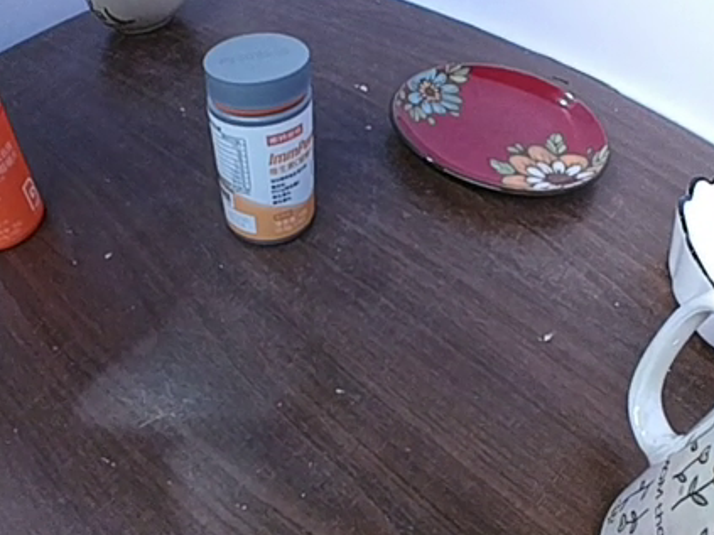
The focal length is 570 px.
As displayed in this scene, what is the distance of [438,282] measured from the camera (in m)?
0.311

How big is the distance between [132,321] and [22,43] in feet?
1.403

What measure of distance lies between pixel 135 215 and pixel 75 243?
4.2 centimetres

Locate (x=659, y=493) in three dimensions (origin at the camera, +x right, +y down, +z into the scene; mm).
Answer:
(106, 78, 171)

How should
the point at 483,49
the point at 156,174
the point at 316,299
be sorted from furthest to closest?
the point at 483,49 → the point at 156,174 → the point at 316,299

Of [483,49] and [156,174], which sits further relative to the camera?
[483,49]

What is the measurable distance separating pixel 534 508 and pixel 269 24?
1.568ft

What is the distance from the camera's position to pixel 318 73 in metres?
0.455

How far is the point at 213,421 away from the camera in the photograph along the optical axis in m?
0.251

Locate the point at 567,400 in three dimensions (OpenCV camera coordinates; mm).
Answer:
(104, 65, 264)

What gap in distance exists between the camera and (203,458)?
23.9 centimetres

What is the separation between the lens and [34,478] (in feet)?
0.736

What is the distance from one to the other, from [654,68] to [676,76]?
0.072ft

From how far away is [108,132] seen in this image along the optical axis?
396 millimetres

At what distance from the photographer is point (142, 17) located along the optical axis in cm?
48.2

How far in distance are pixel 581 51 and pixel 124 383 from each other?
1.592ft

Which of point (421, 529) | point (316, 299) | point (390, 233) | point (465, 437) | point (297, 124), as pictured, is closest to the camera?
point (421, 529)

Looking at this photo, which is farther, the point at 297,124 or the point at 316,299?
the point at 316,299

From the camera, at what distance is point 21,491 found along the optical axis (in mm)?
219

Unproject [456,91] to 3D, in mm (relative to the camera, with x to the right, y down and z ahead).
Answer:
(77, -135, 425)

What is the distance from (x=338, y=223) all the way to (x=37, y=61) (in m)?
0.379

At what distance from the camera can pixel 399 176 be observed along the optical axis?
36.9 cm

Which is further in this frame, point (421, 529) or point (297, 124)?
point (297, 124)
